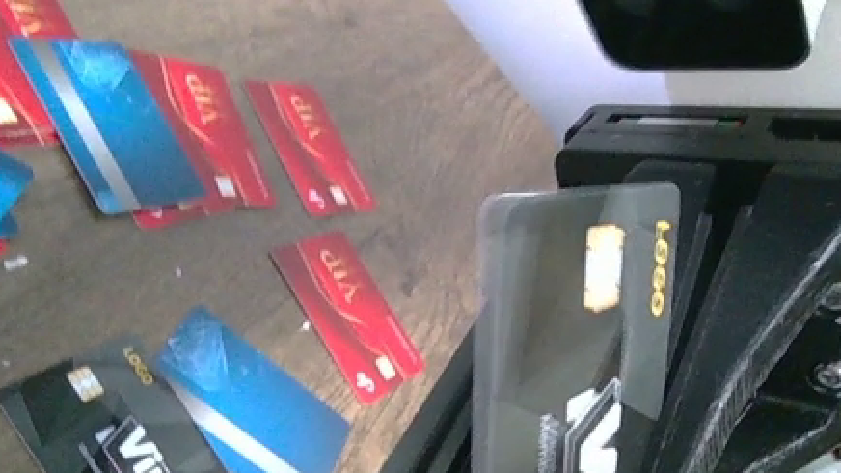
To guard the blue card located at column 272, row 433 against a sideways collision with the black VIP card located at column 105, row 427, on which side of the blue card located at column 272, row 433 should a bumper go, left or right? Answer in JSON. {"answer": "left"}
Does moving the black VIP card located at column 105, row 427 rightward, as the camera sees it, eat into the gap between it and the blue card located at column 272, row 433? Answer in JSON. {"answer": "yes"}
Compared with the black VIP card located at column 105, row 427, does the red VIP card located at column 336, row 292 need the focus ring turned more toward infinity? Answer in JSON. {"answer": "yes"}
